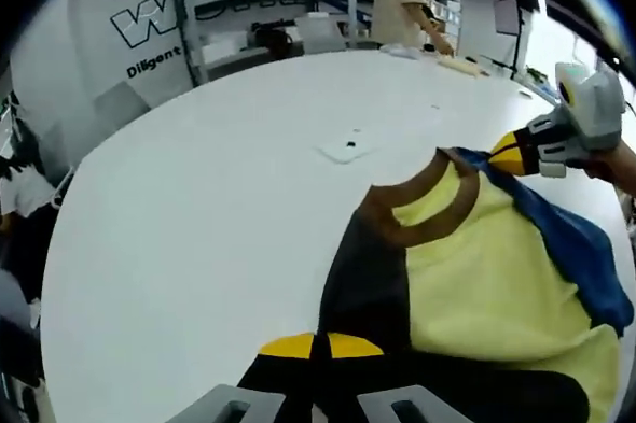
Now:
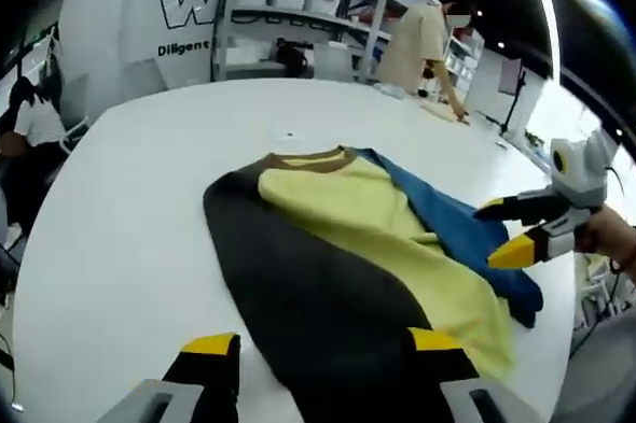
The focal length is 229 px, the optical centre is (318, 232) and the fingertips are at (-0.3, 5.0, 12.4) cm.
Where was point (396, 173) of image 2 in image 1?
[513, 191]
